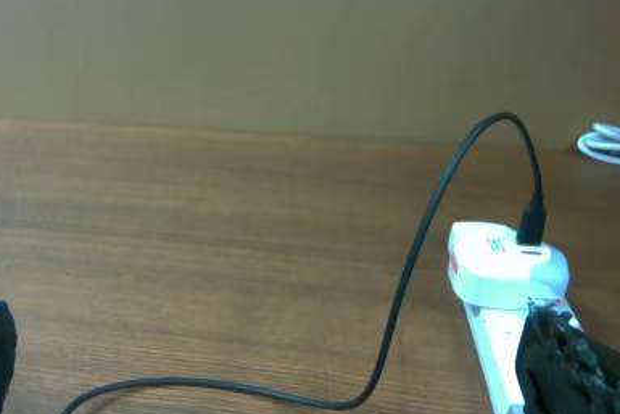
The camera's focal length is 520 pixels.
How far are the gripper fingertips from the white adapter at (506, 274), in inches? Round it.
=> 11 in
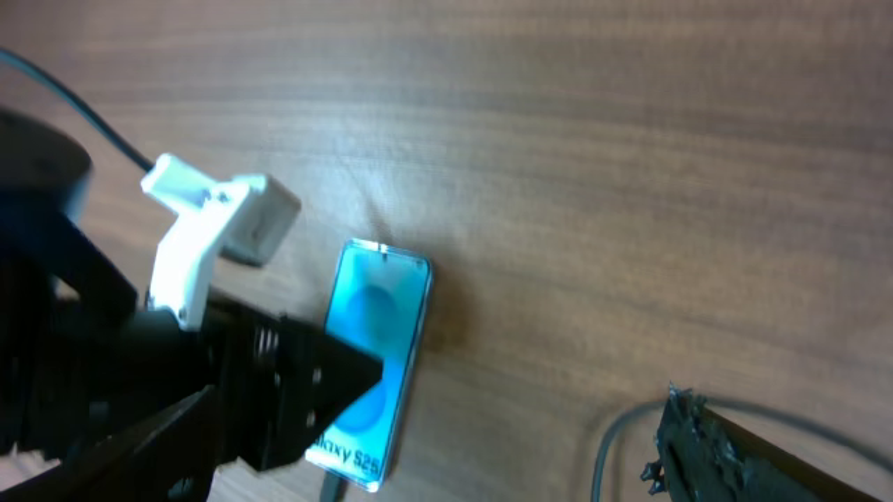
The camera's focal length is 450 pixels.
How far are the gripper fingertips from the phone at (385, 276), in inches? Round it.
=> 8 in
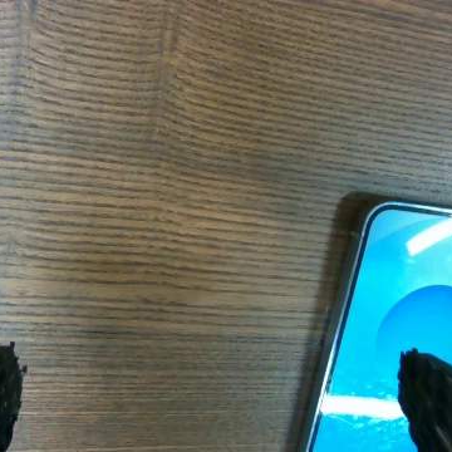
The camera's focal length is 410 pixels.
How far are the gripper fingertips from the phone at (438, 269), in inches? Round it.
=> 4 in
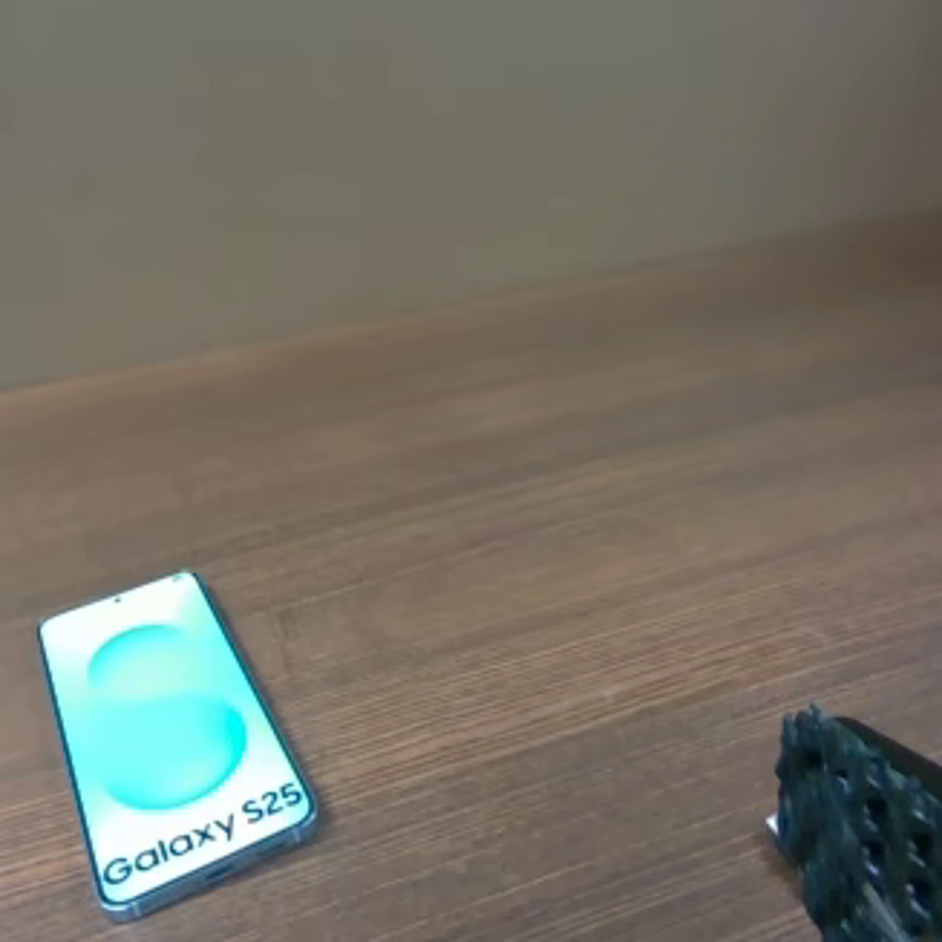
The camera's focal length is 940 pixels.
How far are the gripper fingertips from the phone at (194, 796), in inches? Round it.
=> 9 in
